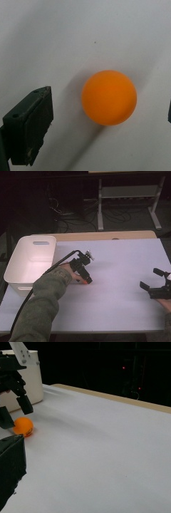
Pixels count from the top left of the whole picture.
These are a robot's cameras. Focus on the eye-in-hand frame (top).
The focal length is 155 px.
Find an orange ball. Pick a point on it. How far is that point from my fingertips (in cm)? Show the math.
Where the fingertips would meet: at (110, 95), depth ≈ 11.4 cm
Orange ball: at (109, 97), depth ≈ 10.2 cm
Forward = object depth − fingertip depth = 10.2 − 11.4 = -1.2 cm
Right of the fingertips ≈ -0.2 cm
Down from the fingertips ≈ 0.0 cm
Straight-line distance = √(forward² + right² + down²) = √((-1.2)² + (-0.2)² + 0.0²) = 1.2 cm
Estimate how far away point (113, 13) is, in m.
0.14
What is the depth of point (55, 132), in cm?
14.0
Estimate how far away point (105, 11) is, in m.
0.14
